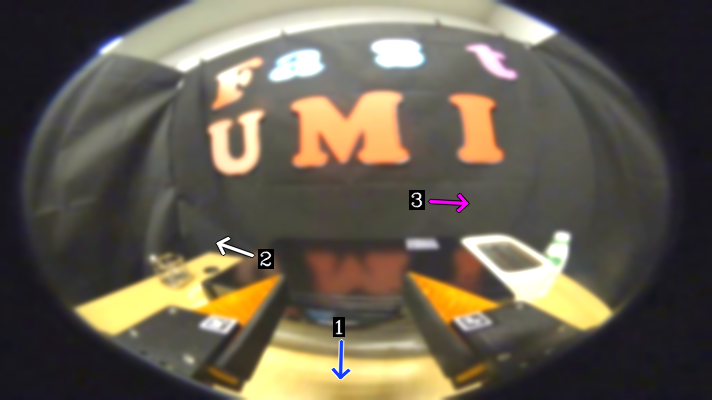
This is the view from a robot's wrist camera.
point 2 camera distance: 75.1 cm.
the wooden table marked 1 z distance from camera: 17.8 cm.
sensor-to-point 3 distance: 61.0 cm.
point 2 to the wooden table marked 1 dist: 83.8 cm.
